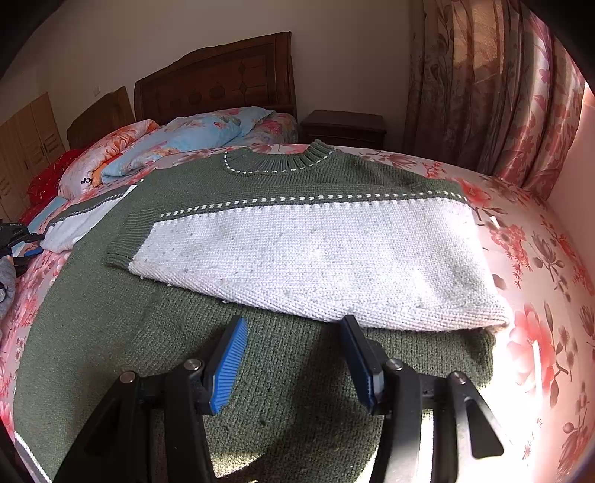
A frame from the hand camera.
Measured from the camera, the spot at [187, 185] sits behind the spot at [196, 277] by 0.112 m.
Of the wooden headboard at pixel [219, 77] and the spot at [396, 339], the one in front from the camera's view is the spot at [396, 339].
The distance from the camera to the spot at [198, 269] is 0.148 m.
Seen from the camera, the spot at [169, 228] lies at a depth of 0.191 m.
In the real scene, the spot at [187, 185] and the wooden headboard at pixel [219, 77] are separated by 1.537 m, point to point.
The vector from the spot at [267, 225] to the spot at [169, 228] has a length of 0.097 m.
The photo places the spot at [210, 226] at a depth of 0.184 m.
